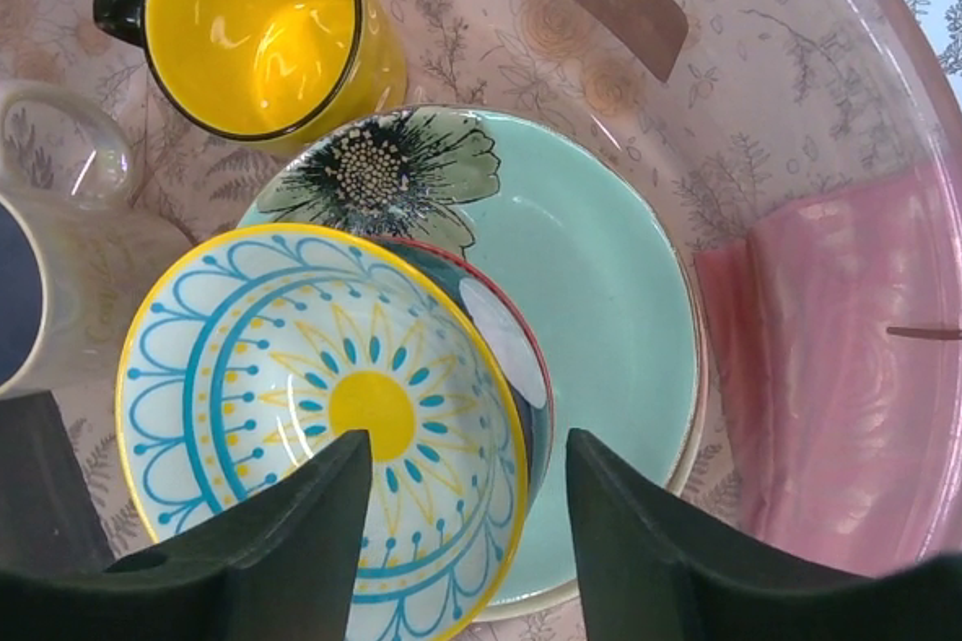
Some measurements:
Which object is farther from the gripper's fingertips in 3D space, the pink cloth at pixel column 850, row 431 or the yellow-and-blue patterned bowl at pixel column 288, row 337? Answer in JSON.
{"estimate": "pink cloth"}
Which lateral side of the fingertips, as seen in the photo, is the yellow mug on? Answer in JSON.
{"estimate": "left"}
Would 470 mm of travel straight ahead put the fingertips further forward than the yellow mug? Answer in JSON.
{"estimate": true}
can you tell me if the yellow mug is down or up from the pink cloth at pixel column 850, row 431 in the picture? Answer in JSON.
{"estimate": "up"}
